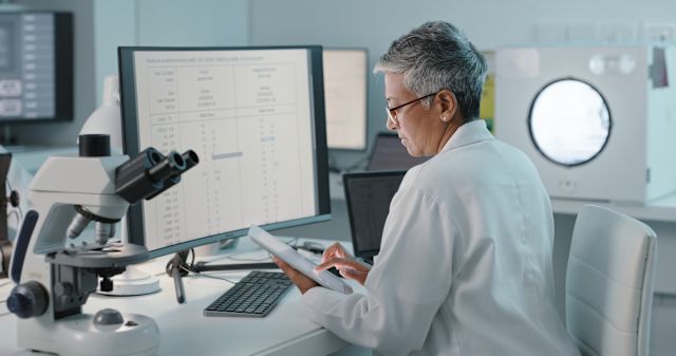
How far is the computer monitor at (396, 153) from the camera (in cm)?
341.2
